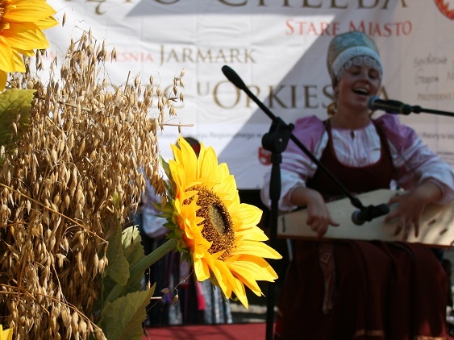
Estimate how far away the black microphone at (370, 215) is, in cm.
303.9
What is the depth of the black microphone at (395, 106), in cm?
300.4
